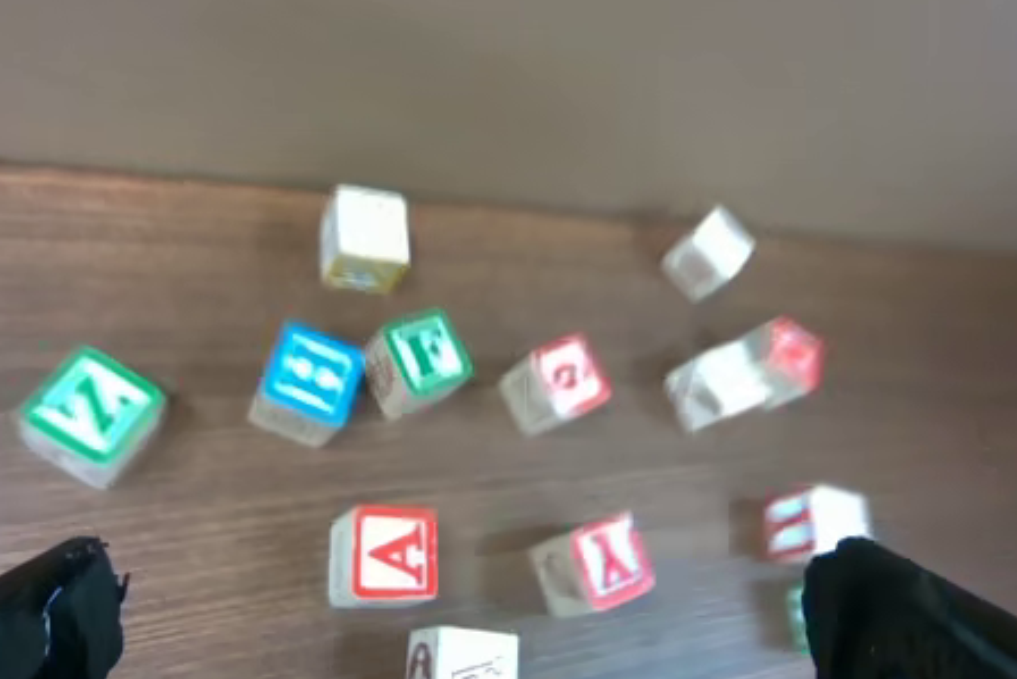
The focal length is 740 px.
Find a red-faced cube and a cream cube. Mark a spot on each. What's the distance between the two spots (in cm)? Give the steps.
Red-faced cube: at (593, 566), depth ≈ 28.0 cm
Cream cube: at (704, 260), depth ≈ 38.8 cm
Offset in the image plane ≈ 14.5 cm
Depth offset = 38.8 - 28.0 = 10.8 cm
Distance = √(offset in the image plane² + depth offset²) = √(14.5² + 10.8²) = 18.1 cm
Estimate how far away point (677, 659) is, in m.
0.313
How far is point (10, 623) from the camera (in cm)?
7.3
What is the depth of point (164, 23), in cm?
24.2
